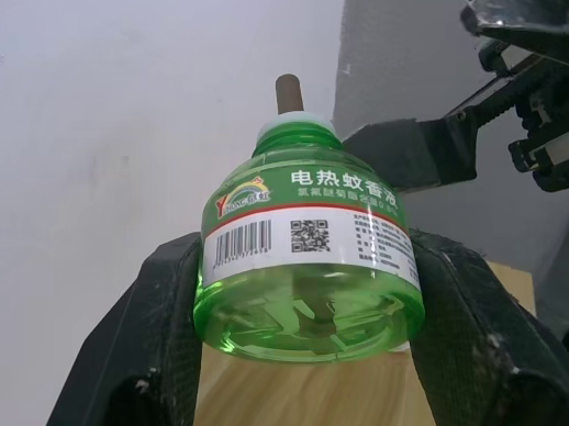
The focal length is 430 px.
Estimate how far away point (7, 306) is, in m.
0.226
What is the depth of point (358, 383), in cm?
37.0
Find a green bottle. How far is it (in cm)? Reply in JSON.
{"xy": [310, 278], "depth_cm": 6.8}
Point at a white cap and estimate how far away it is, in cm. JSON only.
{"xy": [294, 116], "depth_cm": 10.2}
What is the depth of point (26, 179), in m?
0.224
